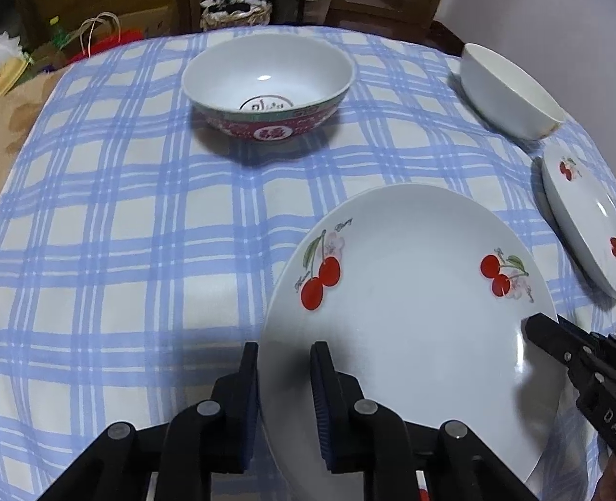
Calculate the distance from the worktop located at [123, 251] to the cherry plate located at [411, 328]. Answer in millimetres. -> That's roughly 168 millimeters.
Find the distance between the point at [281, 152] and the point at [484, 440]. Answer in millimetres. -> Somewhere around 224 millimeters.
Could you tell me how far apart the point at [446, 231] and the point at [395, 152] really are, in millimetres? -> It comes to 75 millimeters.
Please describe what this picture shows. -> Black robotic grippers are positioned around white plates decorated with red cherries, with bowls nearby on a blue and white checked tablecloth.
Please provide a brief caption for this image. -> Robotic grippers handling decorated tableware
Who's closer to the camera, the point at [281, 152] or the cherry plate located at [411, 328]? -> The cherry plate located at [411, 328] sits closer.
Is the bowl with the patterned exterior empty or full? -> The bowl is empty.
